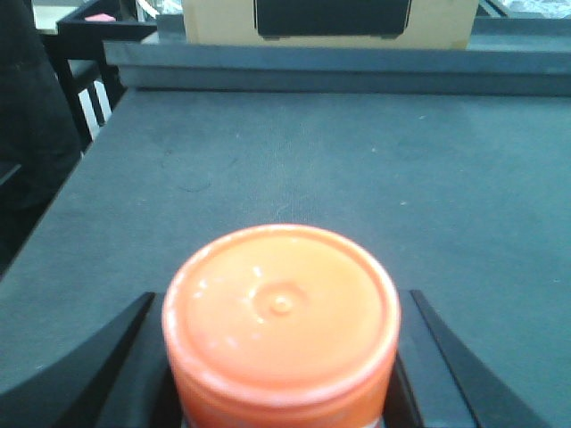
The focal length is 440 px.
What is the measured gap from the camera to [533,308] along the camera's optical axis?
16.25 inches

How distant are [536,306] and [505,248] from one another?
73 millimetres

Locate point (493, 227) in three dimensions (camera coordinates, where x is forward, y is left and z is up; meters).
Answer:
(0.494, -0.243, -0.036)

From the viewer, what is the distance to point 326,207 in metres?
0.52

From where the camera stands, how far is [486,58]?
2.259 feet

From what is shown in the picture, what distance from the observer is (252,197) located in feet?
1.75

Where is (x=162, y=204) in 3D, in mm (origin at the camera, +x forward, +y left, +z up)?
(524, 133, -11)

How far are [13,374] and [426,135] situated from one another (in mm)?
562

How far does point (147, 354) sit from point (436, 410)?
5.6 centimetres

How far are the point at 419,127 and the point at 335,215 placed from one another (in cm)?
24.1

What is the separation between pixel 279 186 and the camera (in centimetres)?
54.9

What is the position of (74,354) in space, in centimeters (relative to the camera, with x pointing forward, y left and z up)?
(8.8, 4.0, -3.2)

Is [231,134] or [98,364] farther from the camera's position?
[231,134]

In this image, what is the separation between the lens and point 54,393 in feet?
0.24

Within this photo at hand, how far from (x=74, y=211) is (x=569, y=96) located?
30.27 inches

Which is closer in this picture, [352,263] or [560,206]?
[352,263]

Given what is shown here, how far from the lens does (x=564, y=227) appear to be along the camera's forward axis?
495 mm

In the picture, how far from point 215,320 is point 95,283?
0.39 m

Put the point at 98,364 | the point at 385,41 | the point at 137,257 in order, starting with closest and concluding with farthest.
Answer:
the point at 98,364 < the point at 137,257 < the point at 385,41

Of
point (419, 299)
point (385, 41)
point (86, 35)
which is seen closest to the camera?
point (419, 299)

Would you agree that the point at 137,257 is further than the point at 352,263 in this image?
Yes

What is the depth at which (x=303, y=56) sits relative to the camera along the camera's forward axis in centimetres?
68.8

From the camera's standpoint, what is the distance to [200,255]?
10.2 centimetres
